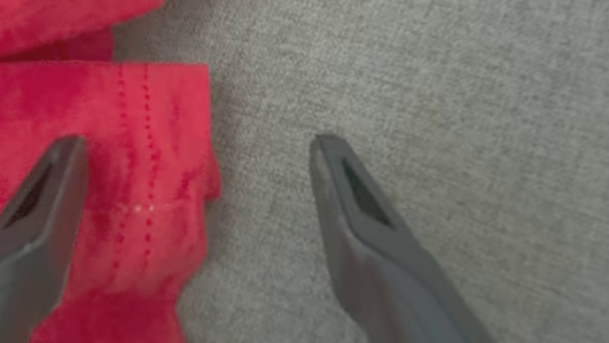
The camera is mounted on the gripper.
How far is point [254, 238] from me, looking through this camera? around 111 mm
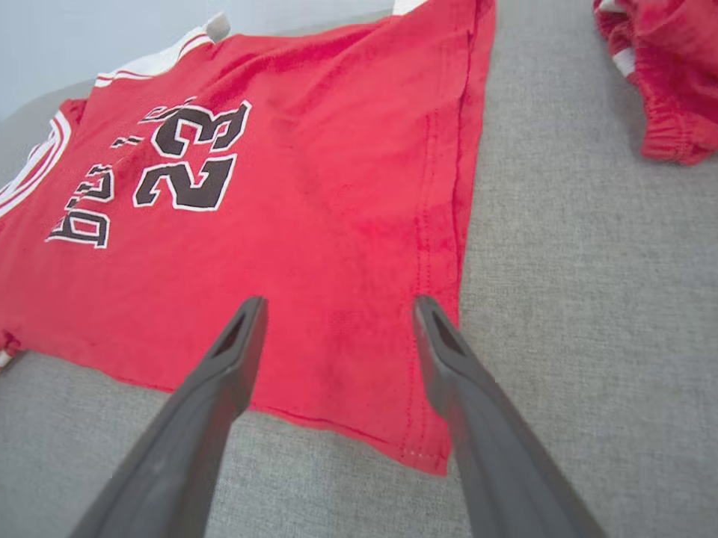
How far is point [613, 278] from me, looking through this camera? around 144 mm
